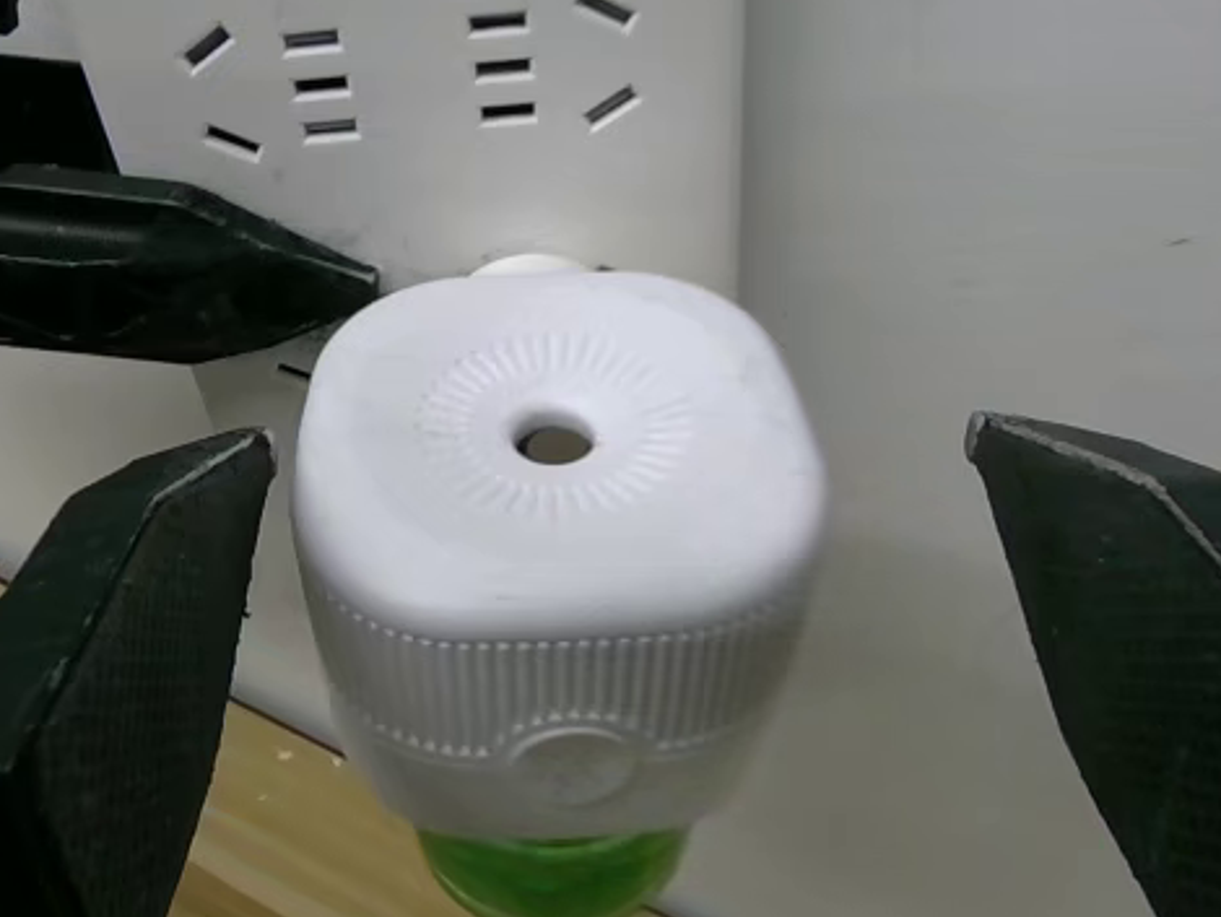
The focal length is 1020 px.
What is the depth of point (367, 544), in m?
0.09
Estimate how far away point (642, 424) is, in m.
0.10
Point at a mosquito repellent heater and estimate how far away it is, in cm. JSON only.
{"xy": [559, 515], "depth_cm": 9.4}
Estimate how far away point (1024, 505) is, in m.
0.09
